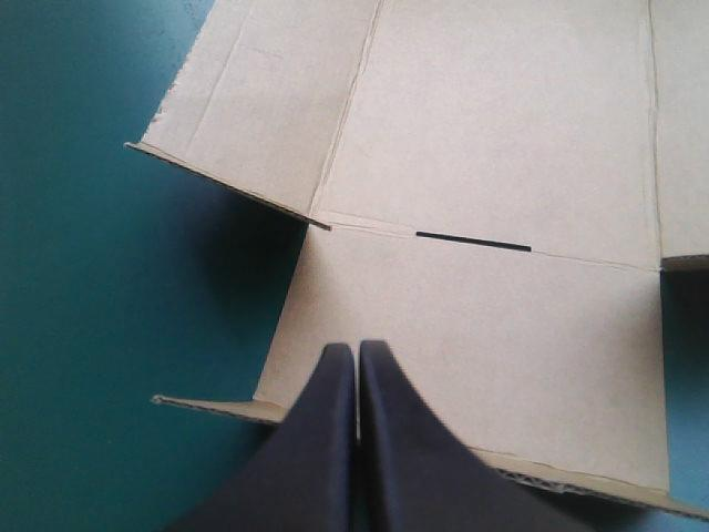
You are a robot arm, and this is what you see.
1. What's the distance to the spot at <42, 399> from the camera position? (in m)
That's 0.270 m.
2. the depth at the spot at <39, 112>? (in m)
That's 0.369 m.
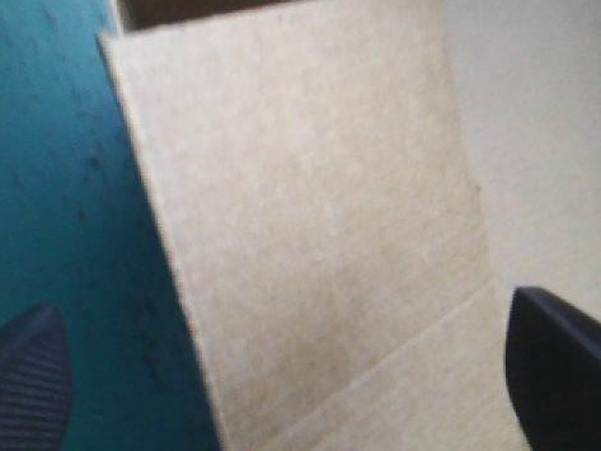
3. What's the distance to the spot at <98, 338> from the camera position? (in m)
That's 0.234 m.
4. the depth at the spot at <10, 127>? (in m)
That's 0.215 m.
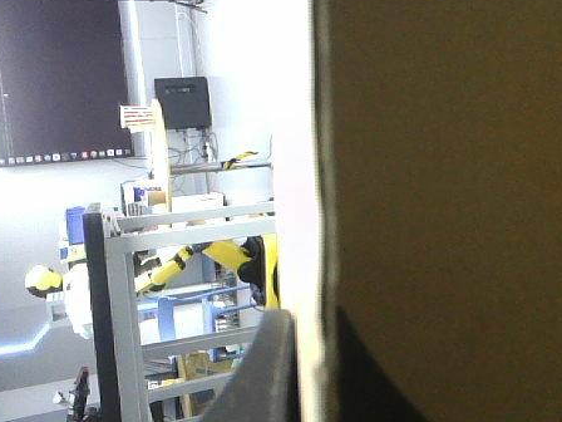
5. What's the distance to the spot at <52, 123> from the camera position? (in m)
That's 5.398 m.
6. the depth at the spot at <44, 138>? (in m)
That's 5.404 m.
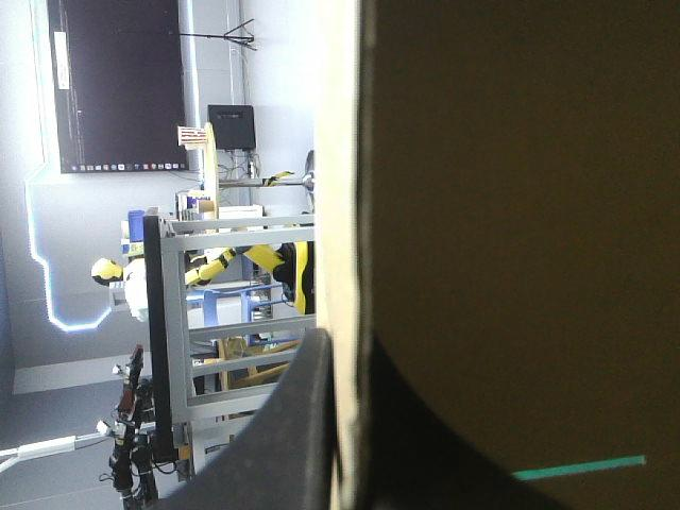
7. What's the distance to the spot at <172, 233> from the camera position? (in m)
That's 1.992 m.
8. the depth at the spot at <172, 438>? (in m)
That's 1.959 m.
